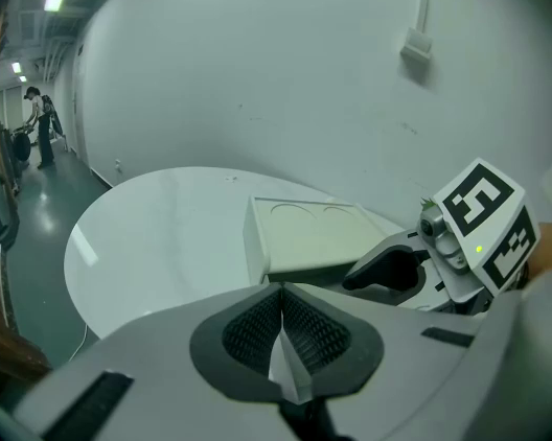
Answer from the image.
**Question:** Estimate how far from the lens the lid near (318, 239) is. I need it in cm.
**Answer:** 22.8 centimeters

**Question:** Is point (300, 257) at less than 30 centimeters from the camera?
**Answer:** yes

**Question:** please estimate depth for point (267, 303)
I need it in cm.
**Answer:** 9.3 centimeters

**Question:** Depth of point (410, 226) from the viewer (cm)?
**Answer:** 49.9 centimeters

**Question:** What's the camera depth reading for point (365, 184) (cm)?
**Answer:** 49.3 centimeters

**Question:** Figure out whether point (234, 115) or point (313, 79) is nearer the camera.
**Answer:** point (313, 79)

